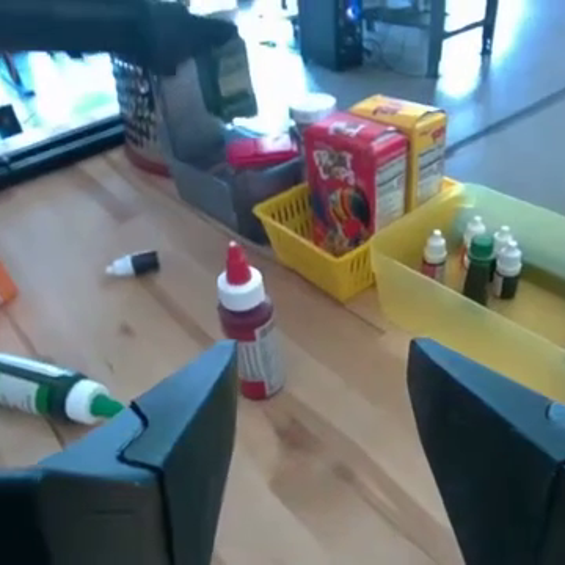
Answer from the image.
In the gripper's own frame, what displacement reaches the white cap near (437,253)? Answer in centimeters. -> 11.0 cm to the right, then 6.8 cm down, then 29.1 cm forward.
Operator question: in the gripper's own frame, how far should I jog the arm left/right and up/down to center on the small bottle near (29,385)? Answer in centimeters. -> 18.3 cm to the left, then 13.1 cm down.
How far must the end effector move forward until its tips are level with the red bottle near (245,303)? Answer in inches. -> 7.1 in.
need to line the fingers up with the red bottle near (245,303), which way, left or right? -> Left.
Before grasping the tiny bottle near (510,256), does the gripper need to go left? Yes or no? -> No.
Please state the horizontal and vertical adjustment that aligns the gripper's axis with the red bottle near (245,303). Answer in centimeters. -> 3.4 cm to the left, then 6.4 cm down.
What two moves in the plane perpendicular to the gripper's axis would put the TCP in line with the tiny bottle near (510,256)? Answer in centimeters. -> 15.9 cm to the right, then 6.3 cm down.
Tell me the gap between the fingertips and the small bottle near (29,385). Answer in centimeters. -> 30.0 cm.
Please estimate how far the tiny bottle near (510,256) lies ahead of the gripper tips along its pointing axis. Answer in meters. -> 0.268 m.
